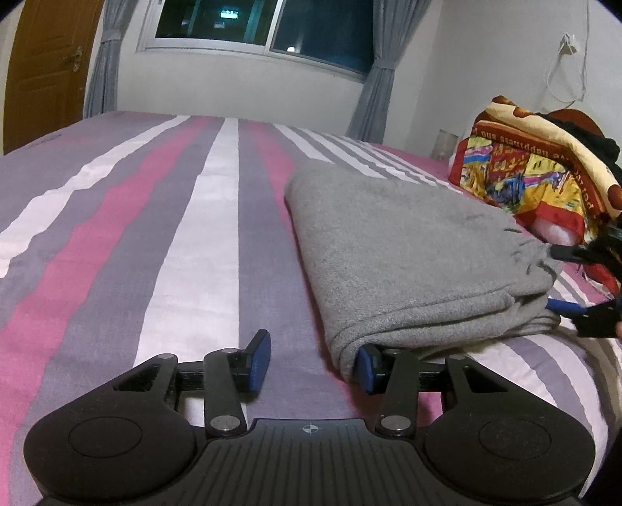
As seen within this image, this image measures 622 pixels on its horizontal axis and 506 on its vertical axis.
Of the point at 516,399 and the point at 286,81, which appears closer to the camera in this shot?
the point at 516,399

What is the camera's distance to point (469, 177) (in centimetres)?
86.2

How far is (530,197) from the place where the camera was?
24.52 inches

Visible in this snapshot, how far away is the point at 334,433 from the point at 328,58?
6.934 feet

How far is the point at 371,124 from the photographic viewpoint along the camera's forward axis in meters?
1.82

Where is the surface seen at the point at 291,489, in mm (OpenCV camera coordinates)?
(-3, 40, 43)

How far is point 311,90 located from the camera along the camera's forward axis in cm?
165.2

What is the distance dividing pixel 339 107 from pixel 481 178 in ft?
4.30

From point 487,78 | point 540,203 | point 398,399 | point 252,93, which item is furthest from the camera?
point 252,93

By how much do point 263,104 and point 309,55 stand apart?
46.6cm

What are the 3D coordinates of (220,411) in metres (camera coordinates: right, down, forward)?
(-0.024, 0.036, 0.068)

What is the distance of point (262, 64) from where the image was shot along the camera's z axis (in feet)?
4.82

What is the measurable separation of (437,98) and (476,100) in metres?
0.39

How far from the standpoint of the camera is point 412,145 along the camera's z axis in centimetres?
198.2

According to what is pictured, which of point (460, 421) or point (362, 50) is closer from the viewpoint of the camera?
point (460, 421)

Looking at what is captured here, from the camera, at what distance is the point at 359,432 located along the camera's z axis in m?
0.06

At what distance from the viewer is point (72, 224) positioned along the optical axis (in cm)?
21.1
